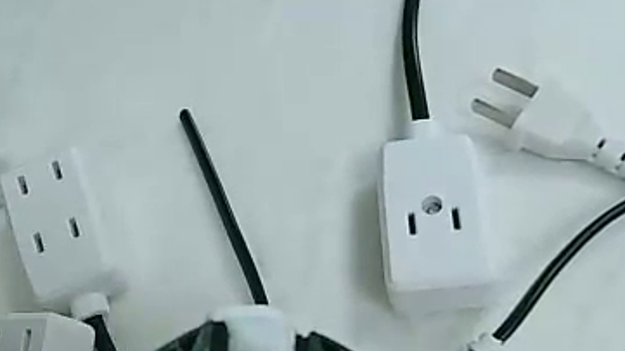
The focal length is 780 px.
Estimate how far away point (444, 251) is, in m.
0.21
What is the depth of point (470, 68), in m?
0.25
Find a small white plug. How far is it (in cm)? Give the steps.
Location: (546, 120)
Edges: (553, 158), (570, 96)
Size in the image = sqrt((570 - 553)^2 + (158 - 96)^2) = 64 px
Actual size: about 1.8 cm
Distance = focal length * actual size / size in the image = 780 * 1.8 / 64 = 21.9 cm
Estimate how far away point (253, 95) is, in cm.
26.5
